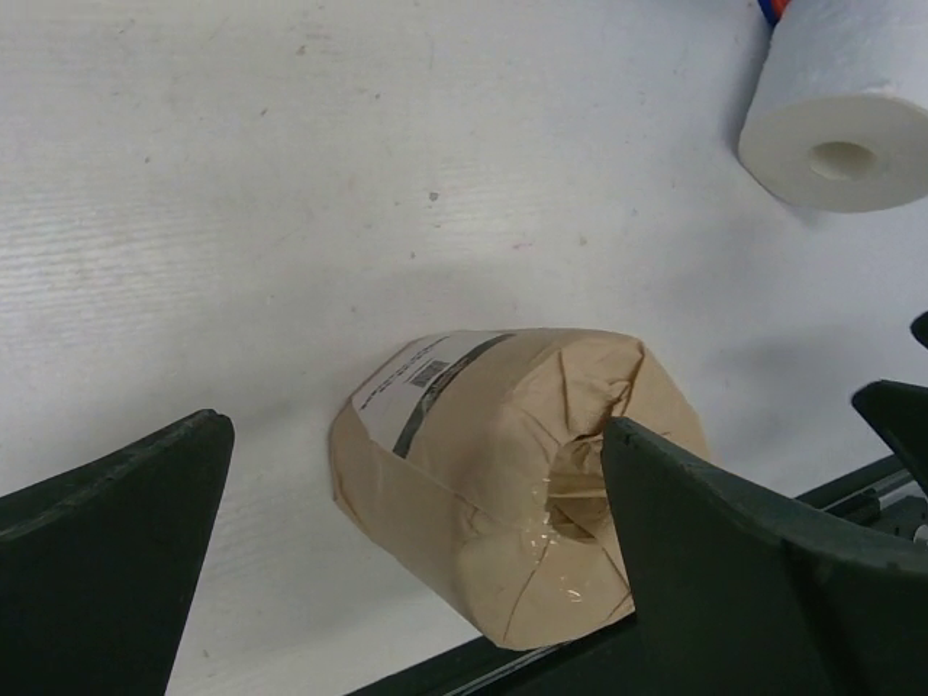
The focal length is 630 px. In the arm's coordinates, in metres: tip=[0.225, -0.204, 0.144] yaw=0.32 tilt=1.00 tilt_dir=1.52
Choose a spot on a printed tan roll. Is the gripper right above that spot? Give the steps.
Printed tan roll: at (466, 431)
Going straight down, the gripper lands at: (270, 400)
Error right in the image ≈ 0.035 m
Error up in the image ≈ -0.005 m
Image right, in the arm's axes = (cos(yaw), sin(yaw)) = (cos(0.32), sin(0.32)) = (0.949, 0.315)
Image up, in the arm's axes = (-sin(yaw), cos(yaw)) = (-0.315, 0.949)
Move = error right × image right + error up × image up = 0.035 × (0.949, 0.315) + (-0.005) × (-0.315, 0.949) = (0.035, 0.006) m
New position = tip + move = (0.225, -0.204) + (0.035, 0.006) = (0.260, -0.198) m
Length of the move = √(0.035² + 0.006²) = 0.036 m
Lined up (within 0.02 m)? 0.036 ≥ 0.02, so no
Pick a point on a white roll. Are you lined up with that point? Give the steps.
White roll: at (866, 97)
Going straight down, the gripper lands at: (270, 400)
Error right in the image ≈ 0.279 m
Error up in the image ≈ 0.154 m
Image right, in the arm's axes = (cos(yaw), sin(yaw)) = (cos(0.32), sin(0.32)) = (0.949, 0.315)
Image up, in the arm's axes = (-sin(yaw), cos(yaw)) = (-0.315, 0.949)
Move = error right × image right + error up × image up = 0.279 × (0.949, 0.315) + 0.154 × (-0.315, 0.949) = (0.216, 0.234) m
New position = tip + move = (0.225, -0.204) + (0.216, 0.234) = (0.441, 0.030) m
Length of the move = √(0.216² + 0.234²) = 0.318 m
Lined up (within 0.02 m)? 0.318 ≥ 0.02, so no
